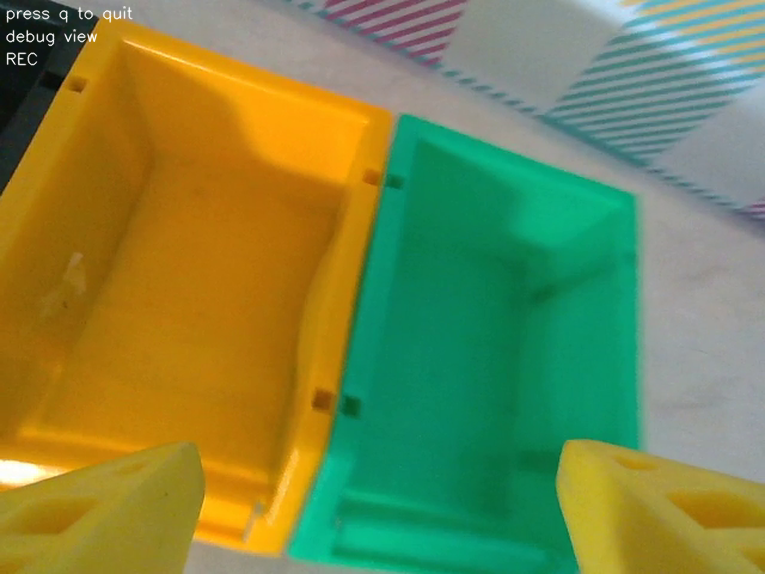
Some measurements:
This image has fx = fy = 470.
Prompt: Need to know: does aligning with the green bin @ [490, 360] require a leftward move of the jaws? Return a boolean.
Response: False

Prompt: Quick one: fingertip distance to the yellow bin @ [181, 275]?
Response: It's 17.5 cm.

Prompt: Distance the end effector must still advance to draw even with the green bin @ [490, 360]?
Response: 14.7 cm in the pointing direction.

